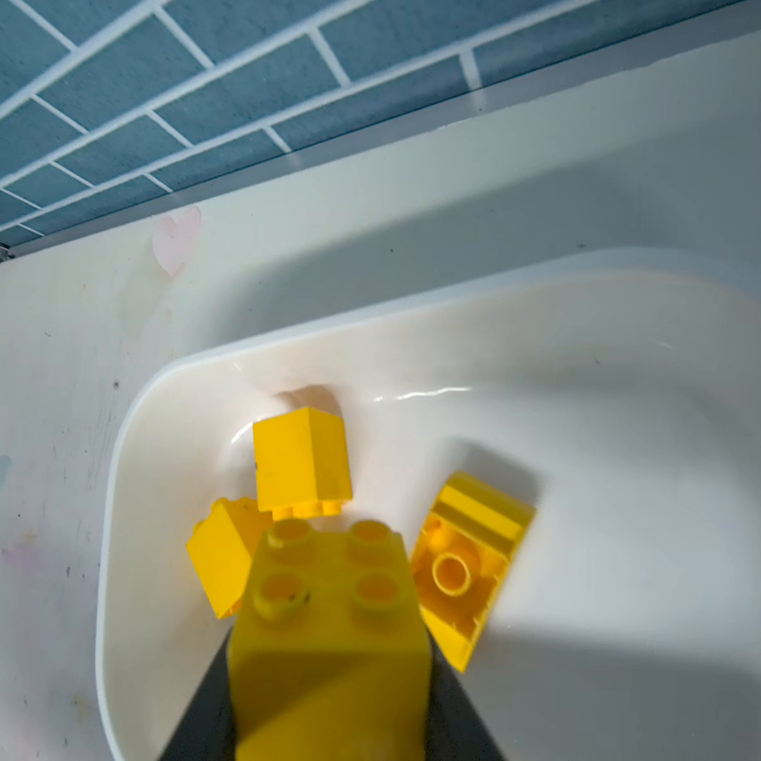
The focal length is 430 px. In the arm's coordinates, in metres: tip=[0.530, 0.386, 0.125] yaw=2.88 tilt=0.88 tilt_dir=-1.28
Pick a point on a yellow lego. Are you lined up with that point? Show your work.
Yellow lego: at (330, 593)
Where the gripper would land if lowered vertically: (431, 591)
Error right in the image ≈ 0.013 m, after correcting for the viewing angle (in raw pixels, the point is left of the landing spot)
Error up in the image ≈ 0.013 m
Image right, in the arm's axes = (cos(yaw), sin(yaw)) = (cos(2.88), sin(2.88)) = (-0.966, 0.259)
Image up, in the arm's axes = (-sin(yaw), cos(yaw)) = (-0.259, -0.966)
Move = error right · image right + error up · image up = 0.013 · (-0.966, 0.259) + 0.013 · (-0.259, -0.966) = (-0.016, -0.009) m
New position = tip + move = (0.530, 0.386) + (-0.016, -0.009) = (0.514, 0.377) m
Length of the move = √((-0.016)² + (-0.009)²) = 0.018 m
Lined up (within 0.02 m)? 0.018 < 0.02, so yes
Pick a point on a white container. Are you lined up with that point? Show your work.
White container: at (125, 461)
Where the gripper would land if lowered vertically: (431, 591)
Error right in the image ≈ -0.123 m
Error up in the image ≈ 0.048 m
Image right, in the arm's axes = (cos(yaw), sin(yaw)) = (cos(2.88), sin(2.88)) = (-0.966, 0.259)
Image up, in the arm's axes = (-sin(yaw), cos(yaw)) = (-0.259, -0.966)
Move = error right · image right + error up · image up = -0.123 · (-0.966, 0.259) + 0.048 · (-0.259, -0.966) = (0.106, -0.078) m
New position = tip + move = (0.530, 0.386) + (0.106, -0.078) = (0.636, 0.308) m
Length of the move = √(0.106² + (-0.078)²) = 0.132 m
Lined up (within 0.02 m)? 0.132 ≥ 0.02, so no
